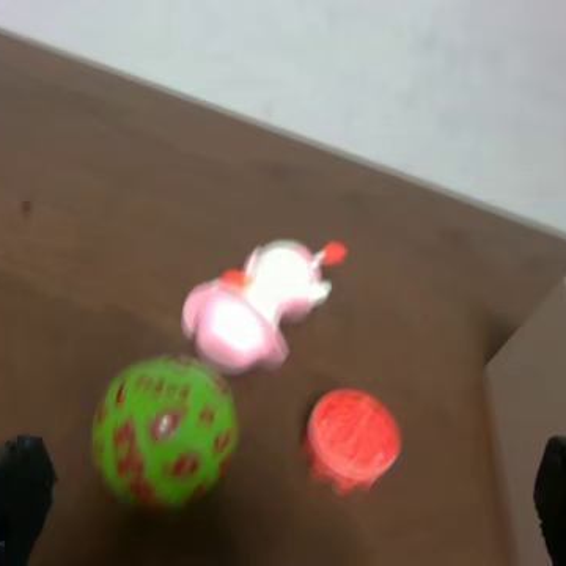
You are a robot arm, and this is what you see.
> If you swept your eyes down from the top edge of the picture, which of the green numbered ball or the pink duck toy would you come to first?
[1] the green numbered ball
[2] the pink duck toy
[2] the pink duck toy
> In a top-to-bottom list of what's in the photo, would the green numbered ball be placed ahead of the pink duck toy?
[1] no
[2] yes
[1] no
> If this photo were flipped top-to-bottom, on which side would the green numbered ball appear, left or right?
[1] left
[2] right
[1] left
